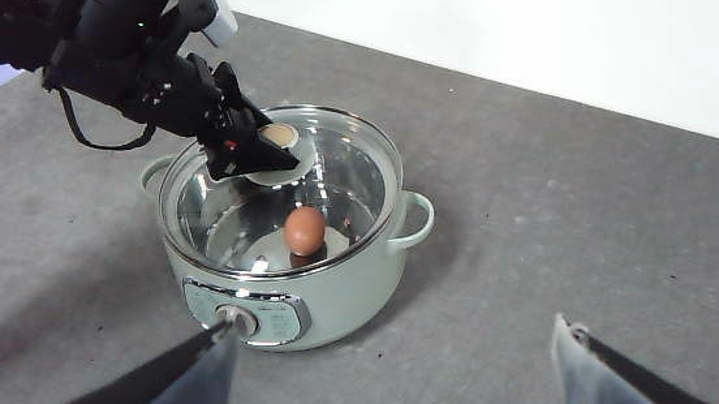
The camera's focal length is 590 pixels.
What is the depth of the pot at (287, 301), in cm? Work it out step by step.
True size ≈ 23.0 cm
Opposite edges: (177, 281), (401, 179)
Size in pixels = √((401 - 177)² + (281 - 179)²) = 246 px
Depth = focal length · true size / size in pixels = 590 · 23.0 / 246 = 55.2 cm
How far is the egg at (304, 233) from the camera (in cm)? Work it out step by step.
True size ≈ 5.1 cm
Opposite edges: (304, 206), (304, 256)
Size in pixels = 256 - 206 = 50 px
Depth = focal length · true size / size in pixels = 590 · 5.1 / 50 = 60.2 cm
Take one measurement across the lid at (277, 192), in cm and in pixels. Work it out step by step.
True size ≈ 23.3 cm
Opposite edges: (163, 221), (400, 162)
Size in pixels = √((400 - 163)² + (221 - 162)²) = 244 px
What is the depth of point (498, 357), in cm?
59.5
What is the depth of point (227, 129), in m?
0.500
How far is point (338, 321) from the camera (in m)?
0.561
